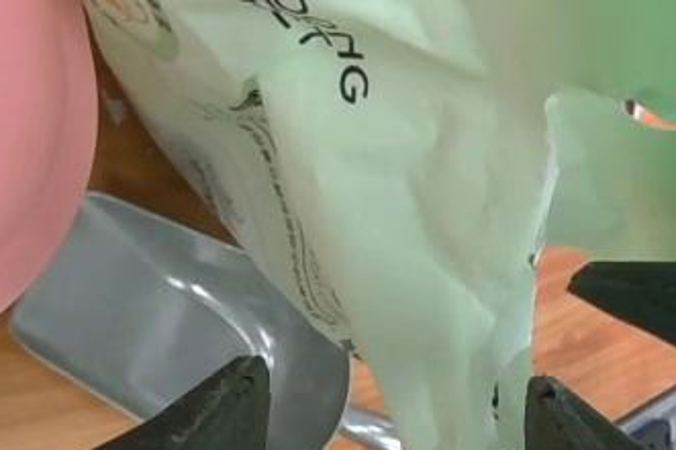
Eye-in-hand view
<question>As a diptych made by cutting this image in two, which panel shows the grey metal scoop @ (146,303), left or right?</question>
<answer>left</answer>
<question>If you stood opposite the camera facing the lens, which side is the grey metal scoop @ (146,303) on, right or left?</question>
<answer>right</answer>
